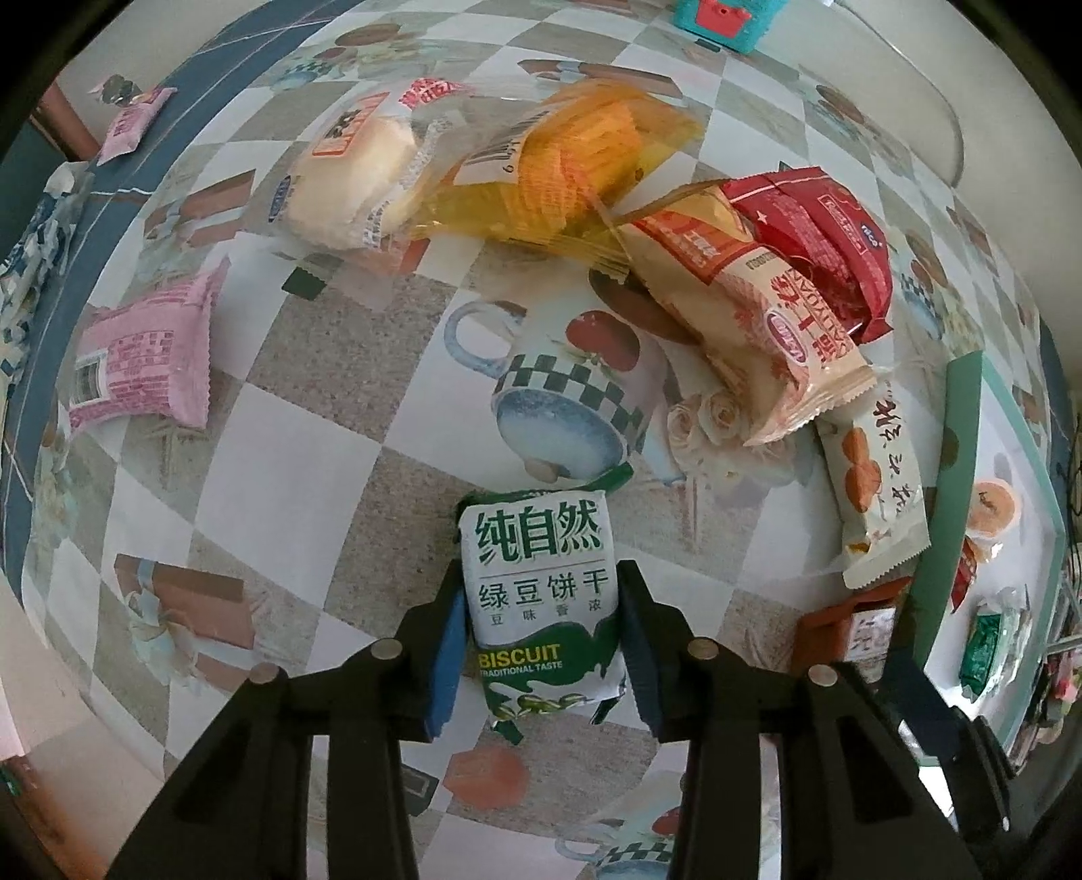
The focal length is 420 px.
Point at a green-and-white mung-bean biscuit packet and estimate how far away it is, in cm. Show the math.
Location: (539, 560)
Opposite edges: (470, 616), (616, 602)
Apparent size = √((616 − 470)² + (616 − 602)²) = 147 px
Real size ≈ 3.8 cm
Distance from the camera = focal length × real size / apparent size = 420 × 3.8 / 147 = 10.9 cm
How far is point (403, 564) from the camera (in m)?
0.13
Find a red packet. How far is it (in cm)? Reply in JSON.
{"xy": [828, 203], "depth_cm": 10.9}
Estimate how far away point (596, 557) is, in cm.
10.5
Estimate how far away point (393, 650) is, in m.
0.08
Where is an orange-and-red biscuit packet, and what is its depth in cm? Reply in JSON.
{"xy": [771, 337], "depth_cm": 10.1}
